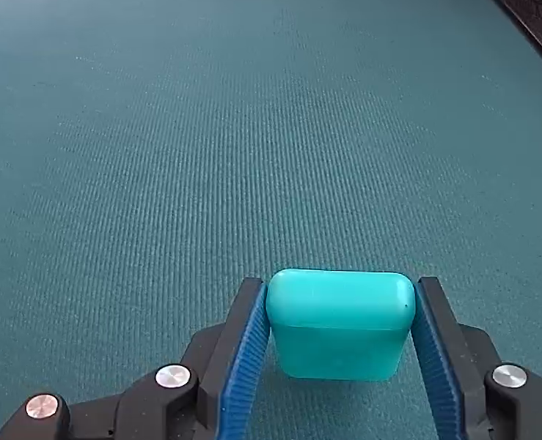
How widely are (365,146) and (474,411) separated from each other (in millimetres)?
175

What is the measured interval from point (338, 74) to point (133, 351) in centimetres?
19.8

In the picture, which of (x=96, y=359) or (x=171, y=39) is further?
(x=171, y=39)

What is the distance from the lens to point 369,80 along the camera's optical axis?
263 millimetres

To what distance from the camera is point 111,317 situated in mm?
171

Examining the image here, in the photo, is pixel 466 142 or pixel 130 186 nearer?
pixel 130 186

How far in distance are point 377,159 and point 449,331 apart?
0.468ft

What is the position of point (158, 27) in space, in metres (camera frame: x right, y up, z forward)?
(-0.085, 0.136, 0.298)

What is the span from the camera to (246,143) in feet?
0.753

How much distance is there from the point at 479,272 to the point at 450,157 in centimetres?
7.1

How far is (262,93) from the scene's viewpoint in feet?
0.834

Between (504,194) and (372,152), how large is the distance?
73 millimetres

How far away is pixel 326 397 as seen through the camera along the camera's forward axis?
153 mm

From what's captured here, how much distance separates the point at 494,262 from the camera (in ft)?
0.610

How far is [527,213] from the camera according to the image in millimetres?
202

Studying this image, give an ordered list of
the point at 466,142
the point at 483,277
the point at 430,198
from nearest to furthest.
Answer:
the point at 483,277 → the point at 430,198 → the point at 466,142

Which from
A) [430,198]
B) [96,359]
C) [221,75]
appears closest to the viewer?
[96,359]

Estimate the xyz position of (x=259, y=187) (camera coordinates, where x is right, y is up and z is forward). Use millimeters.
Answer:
(-5, 15, 212)

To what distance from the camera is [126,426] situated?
0.228 ft

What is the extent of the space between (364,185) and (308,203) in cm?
3.0

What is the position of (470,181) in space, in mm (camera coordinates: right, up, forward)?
(102, 19, 215)

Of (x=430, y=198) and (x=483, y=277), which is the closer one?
(x=483, y=277)

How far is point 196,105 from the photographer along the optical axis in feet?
0.810
